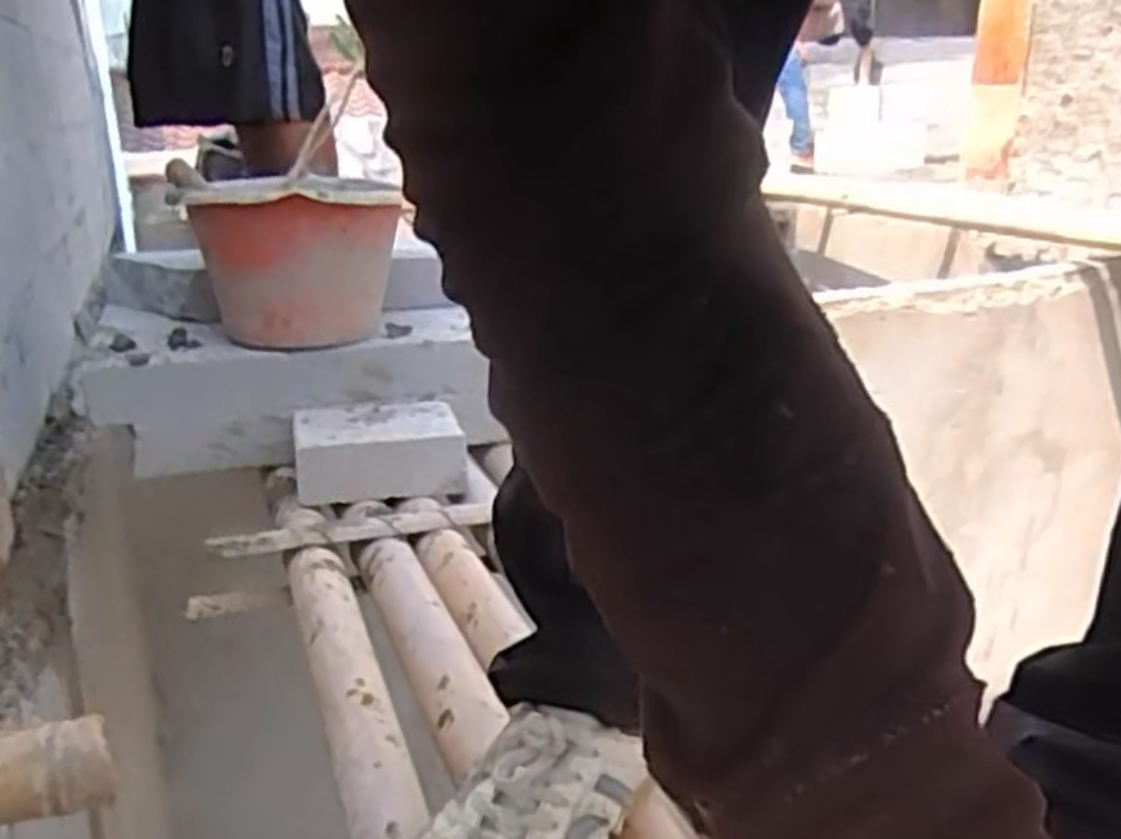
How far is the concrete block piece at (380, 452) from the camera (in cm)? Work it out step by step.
Edges: (294, 457), (467, 442)
Actual size ≈ 21.5 cm
Apparent size = √((467 − 294)² + (457 − 442)²) = 174 px
Focal length ≈ 1030 px
Distance = focal length × actual size ÷ apparent size = 1030 × 21.5 ÷ 174 = 127.3 cm
